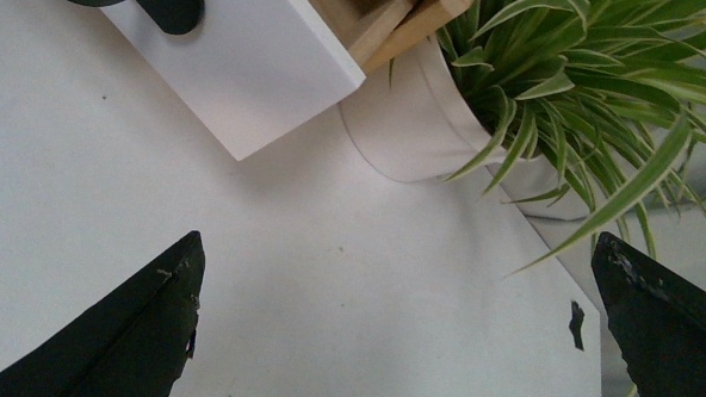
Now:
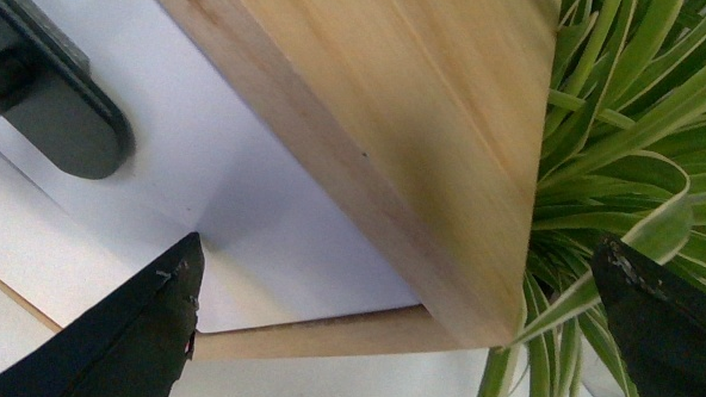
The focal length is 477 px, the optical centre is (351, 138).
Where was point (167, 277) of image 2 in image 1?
on the gripper
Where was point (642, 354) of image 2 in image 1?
on the gripper
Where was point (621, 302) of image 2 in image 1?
on the gripper
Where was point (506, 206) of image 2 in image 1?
out of view
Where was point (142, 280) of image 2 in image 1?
on the gripper
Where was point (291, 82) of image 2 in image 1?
out of view
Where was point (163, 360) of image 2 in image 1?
on the gripper
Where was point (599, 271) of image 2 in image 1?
on the gripper
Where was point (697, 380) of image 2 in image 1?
on the gripper
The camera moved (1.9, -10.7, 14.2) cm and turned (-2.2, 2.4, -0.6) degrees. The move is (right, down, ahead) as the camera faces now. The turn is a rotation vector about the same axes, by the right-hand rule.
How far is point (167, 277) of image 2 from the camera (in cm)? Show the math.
Match in image 1: it moves with the camera, so can't triangulate
Depth by eye ≈ 8.1 cm
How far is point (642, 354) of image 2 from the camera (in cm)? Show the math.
Match in image 1: it moves with the camera, so can't triangulate
Depth by eye ≈ 8.5 cm
